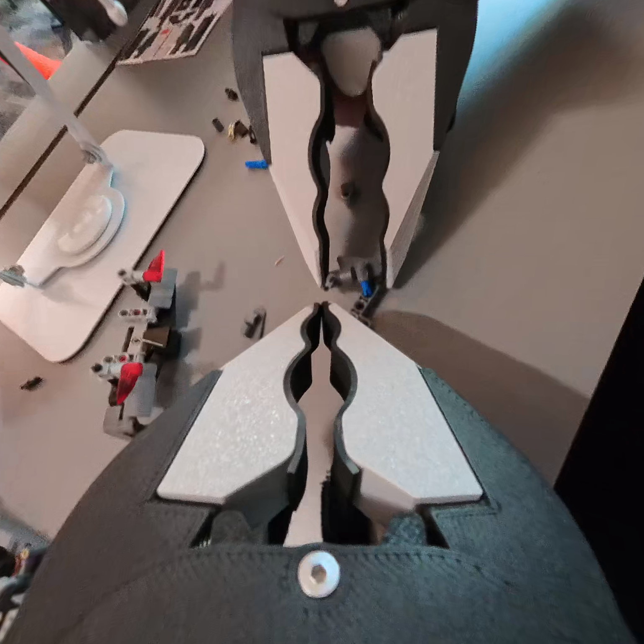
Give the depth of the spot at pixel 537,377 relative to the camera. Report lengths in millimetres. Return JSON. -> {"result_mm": 143}
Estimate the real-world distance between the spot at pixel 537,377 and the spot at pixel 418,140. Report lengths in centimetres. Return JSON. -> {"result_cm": 11.2}
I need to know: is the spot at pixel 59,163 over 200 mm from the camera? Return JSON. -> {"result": true}
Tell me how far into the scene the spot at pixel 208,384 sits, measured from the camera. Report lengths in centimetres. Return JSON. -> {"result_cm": 8.9}
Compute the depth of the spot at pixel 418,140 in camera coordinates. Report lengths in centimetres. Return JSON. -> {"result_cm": 14.5}
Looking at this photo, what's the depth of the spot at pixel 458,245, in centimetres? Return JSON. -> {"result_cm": 18.1}
